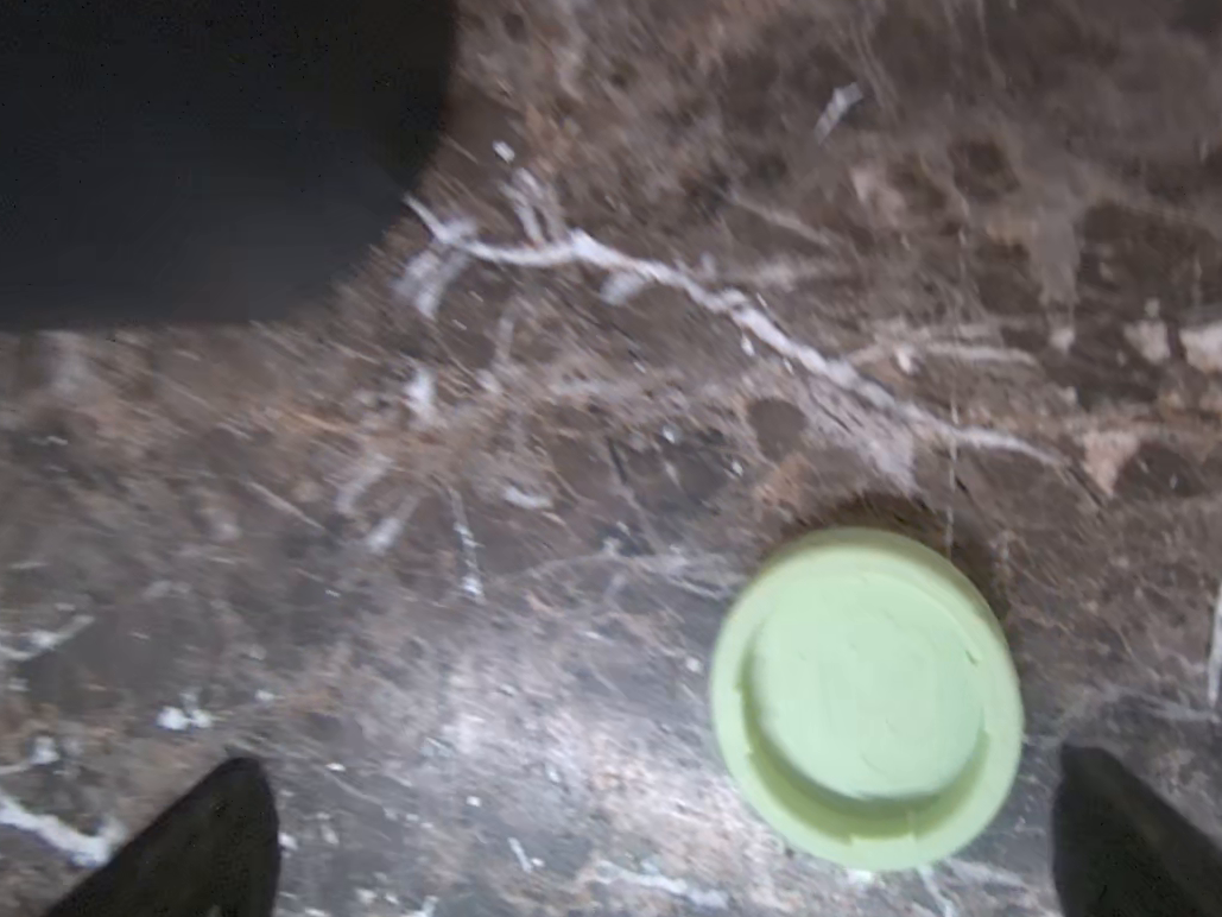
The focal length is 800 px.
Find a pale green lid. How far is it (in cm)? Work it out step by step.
Location: (868, 696)
Edges: (721, 748), (1008, 652)
Span in the image = sqrt((1008 - 721)^2 + (748 - 652)^2) = 303 px
True span ≈ 7.9 cm
Distance = focal length * true span / span in the image = 800 * 7.9 / 303 = 20.9 cm
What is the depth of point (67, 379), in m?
0.295
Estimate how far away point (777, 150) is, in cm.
22.6
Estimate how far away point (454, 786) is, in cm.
25.4
